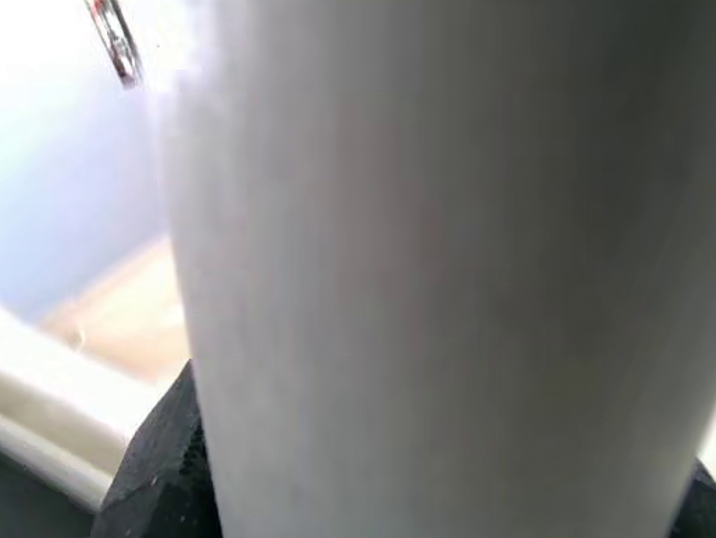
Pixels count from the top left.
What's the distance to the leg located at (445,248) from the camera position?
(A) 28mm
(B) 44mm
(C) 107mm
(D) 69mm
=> B
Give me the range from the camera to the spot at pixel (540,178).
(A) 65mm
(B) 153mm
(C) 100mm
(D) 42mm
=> D
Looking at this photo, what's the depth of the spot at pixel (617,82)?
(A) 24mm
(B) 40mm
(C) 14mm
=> B
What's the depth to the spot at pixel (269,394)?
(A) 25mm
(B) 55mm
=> B
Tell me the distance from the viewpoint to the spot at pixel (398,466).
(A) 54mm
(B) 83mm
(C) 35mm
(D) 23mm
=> A
